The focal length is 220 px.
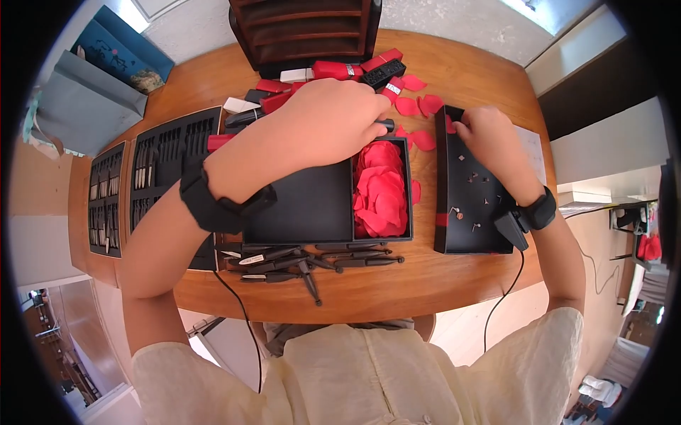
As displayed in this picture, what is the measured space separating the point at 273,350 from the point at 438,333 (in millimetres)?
979

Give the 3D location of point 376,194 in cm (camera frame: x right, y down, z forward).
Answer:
(4.0, -2.2, 25.1)

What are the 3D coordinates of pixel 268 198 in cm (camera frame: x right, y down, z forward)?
(-6.8, -1.4, 19.4)

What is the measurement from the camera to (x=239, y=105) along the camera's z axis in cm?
26.6

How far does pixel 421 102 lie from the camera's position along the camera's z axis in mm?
281

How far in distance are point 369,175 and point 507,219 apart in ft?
0.594

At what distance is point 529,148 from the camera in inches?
10.72

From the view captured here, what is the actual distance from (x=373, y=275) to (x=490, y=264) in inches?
7.65

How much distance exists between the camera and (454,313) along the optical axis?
96.4cm

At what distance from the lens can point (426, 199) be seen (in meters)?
0.280

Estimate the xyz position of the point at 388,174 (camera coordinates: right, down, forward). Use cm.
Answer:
(5.3, -4.3, 23.8)

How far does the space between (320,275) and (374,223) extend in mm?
103

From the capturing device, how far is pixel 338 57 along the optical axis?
263mm

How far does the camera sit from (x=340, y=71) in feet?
0.823

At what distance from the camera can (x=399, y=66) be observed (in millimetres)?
265

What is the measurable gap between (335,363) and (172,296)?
0.733 ft

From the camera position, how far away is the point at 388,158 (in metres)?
0.251

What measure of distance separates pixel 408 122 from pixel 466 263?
0.736 feet
